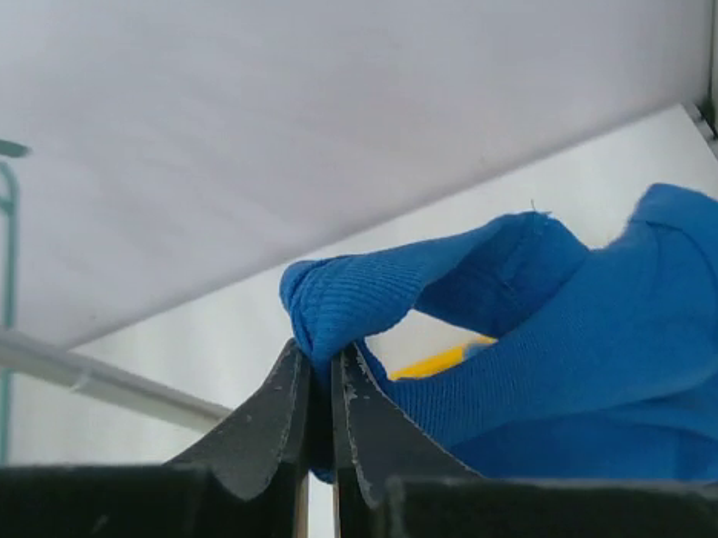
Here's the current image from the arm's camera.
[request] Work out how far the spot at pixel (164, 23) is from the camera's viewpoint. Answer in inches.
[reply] Close to 19.5 inches.
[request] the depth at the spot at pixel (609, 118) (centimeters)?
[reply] About 68.0 centimeters from the camera.
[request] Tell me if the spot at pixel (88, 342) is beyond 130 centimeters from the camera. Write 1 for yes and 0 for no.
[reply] 0
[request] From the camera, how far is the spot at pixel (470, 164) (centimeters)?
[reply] The depth is 71.2 centimeters.
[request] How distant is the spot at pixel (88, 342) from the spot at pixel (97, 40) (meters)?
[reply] Approximately 0.540 meters.
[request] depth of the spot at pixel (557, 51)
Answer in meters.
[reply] Roughly 0.588 meters.
